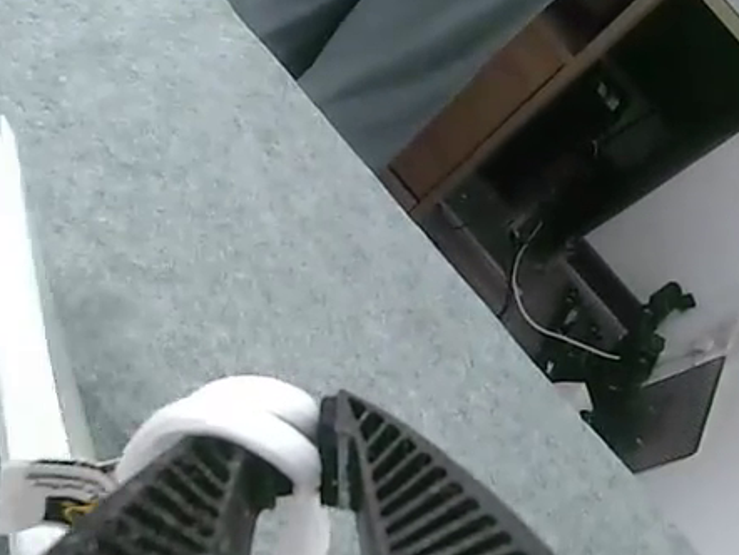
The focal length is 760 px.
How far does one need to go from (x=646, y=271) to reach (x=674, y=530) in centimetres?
134.8

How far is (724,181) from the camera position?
1.667 meters

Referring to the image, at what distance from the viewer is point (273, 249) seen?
1.669 feet

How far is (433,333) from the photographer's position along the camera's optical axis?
0.550m

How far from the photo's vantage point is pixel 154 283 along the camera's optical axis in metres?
0.446

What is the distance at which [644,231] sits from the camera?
5.960 ft

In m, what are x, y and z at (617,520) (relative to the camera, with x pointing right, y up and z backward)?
(0.181, -0.177, -0.557)

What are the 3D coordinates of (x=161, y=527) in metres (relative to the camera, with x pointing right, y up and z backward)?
(-0.027, -0.032, -0.098)

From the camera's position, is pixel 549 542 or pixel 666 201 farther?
pixel 666 201

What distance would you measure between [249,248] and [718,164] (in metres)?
1.459

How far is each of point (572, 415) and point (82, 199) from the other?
38.5 cm

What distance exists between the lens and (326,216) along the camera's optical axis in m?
0.552

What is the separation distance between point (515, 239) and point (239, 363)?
1486 millimetres

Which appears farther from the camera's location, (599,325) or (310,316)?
(599,325)

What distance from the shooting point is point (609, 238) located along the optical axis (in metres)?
1.885

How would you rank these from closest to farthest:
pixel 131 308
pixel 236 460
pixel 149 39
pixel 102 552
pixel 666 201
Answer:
pixel 102 552, pixel 236 460, pixel 131 308, pixel 149 39, pixel 666 201

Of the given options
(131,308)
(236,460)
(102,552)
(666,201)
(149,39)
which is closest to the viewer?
(102,552)

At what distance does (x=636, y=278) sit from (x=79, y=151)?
1630mm

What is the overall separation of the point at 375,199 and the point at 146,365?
9.46 inches

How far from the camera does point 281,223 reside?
0.524 metres

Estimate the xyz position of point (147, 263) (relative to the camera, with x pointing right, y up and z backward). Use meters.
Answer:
(-0.132, 0.008, -0.451)

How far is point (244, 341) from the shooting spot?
1.508 ft

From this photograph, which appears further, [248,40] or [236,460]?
[248,40]
